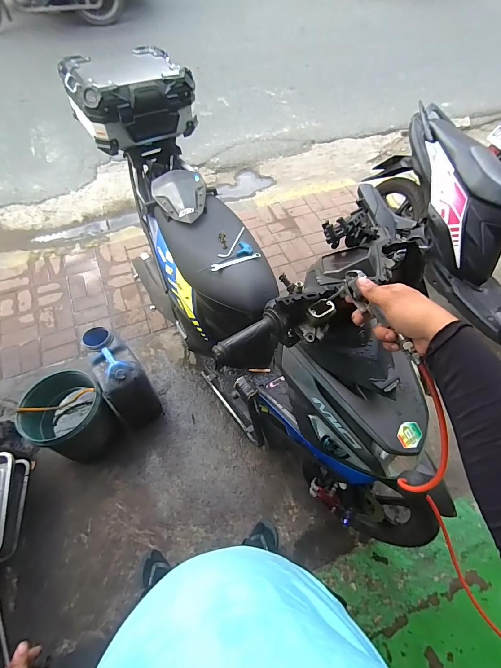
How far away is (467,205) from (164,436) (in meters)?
1.807

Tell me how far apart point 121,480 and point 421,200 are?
213.2cm

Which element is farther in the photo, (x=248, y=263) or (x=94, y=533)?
(x=94, y=533)

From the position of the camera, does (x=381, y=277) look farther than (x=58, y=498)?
No

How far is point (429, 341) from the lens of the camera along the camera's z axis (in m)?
0.377

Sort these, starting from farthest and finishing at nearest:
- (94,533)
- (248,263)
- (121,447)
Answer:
(121,447) > (94,533) > (248,263)

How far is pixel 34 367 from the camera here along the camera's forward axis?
1.738 metres

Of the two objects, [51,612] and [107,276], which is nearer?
[51,612]

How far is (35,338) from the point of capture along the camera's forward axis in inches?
71.92

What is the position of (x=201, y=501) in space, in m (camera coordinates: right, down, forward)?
(-0.204, 0.702, 1.319)

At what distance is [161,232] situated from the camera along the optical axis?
4.026ft

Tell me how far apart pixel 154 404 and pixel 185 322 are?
1.501 ft

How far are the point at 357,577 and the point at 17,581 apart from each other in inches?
49.23

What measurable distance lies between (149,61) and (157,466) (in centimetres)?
166.9

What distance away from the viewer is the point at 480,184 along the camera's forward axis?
1.470 metres

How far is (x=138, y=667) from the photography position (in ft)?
0.789

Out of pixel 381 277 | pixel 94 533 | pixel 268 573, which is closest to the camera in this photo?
pixel 268 573

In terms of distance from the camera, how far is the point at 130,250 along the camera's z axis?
2171 millimetres

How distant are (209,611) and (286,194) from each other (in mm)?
2682

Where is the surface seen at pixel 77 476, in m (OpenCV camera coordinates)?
(-0.746, 0.614, 1.354)

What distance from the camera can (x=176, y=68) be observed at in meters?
1.189

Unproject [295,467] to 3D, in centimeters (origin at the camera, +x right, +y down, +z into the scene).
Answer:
(19.6, 58.7, 138.2)

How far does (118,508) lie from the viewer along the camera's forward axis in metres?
1.298
